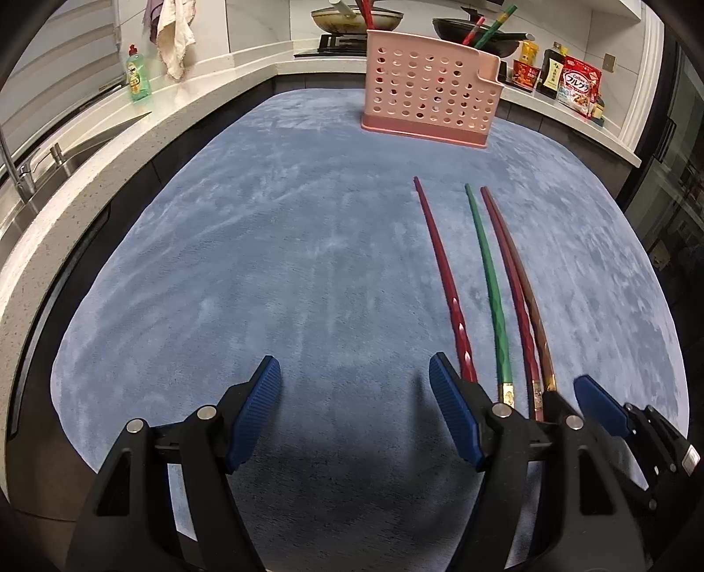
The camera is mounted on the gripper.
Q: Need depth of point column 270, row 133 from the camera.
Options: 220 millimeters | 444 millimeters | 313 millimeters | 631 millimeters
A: 313 millimeters
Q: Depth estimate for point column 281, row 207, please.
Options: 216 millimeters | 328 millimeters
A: 216 millimeters
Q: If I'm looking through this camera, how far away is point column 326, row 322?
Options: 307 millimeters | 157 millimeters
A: 157 millimeters
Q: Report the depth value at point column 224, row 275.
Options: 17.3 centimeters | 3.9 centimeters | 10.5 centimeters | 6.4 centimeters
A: 17.3 centimeters
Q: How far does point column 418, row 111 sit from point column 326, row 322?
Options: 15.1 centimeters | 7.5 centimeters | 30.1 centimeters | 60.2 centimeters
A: 30.1 centimeters
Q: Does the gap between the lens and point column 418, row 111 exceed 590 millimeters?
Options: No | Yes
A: No
